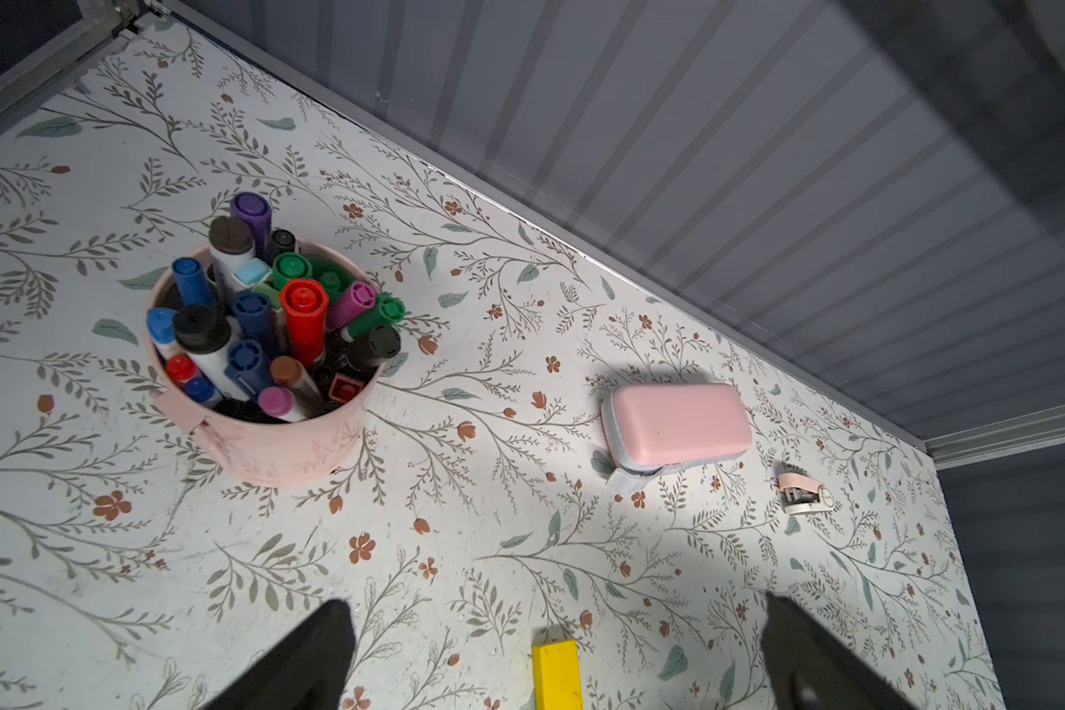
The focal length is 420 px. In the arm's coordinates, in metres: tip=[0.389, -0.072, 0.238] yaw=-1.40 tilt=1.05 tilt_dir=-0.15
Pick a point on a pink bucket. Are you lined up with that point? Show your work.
Pink bucket: pixel (267, 453)
Spot straight below the gripper: (385, 624)
Error right in the image: about -0.079 m
Error up in the image: about 0.066 m
Image right, in the arm's axes = (cos(yaw), sin(yaw)) = (cos(-1.40), sin(-1.40)) = (0.170, -0.985)
Image up, in the arm's axes = (-sin(yaw), cos(yaw)) = (0.985, 0.170)
Move = error right * image right + error up * image up = -0.079 * (0.170, -0.985) + 0.066 * (0.985, 0.170) = (0.052, 0.089) m
New position = tip + move = (0.389, -0.072) + (0.052, 0.089) = (0.441, 0.017) m
Distance to move = sqrt(0.052^2 + 0.089^2) = 0.103 m
Lined up (within 0.02 m)? 0.103 >= 0.02, so no
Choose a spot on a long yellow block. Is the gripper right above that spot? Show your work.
Long yellow block: pixel (557, 666)
Spot straight below the gripper: (385, 624)
Error right in the image: about 0.113 m
Error up in the image: about -0.023 m
Image right, in the arm's axes = (cos(yaw), sin(yaw)) = (cos(-1.40), sin(-1.40)) = (0.170, -0.985)
Image up, in the arm's axes = (-sin(yaw), cos(yaw)) = (0.985, 0.170)
Move = error right * image right + error up * image up = 0.113 * (0.170, -0.985) + (-0.023) * (0.985, 0.170) = (-0.003, -0.115) m
New position = tip + move = (0.389, -0.072) + (-0.003, -0.115) = (0.386, -0.187) m
Distance to move = sqrt((-0.003)^2 + (-0.115)^2) = 0.115 m
Lined up (within 0.02 m)? 0.115 >= 0.02, so no
